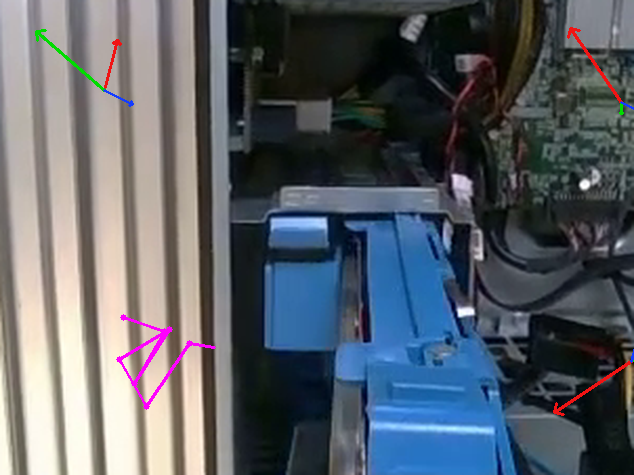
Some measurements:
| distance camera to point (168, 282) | 40cm |
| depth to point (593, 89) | 36cm |
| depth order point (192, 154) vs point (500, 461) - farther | point (192, 154) |
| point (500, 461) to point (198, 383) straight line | 31cm |
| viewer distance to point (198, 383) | 41cm |
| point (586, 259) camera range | 38cm |
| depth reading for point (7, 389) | 41cm |
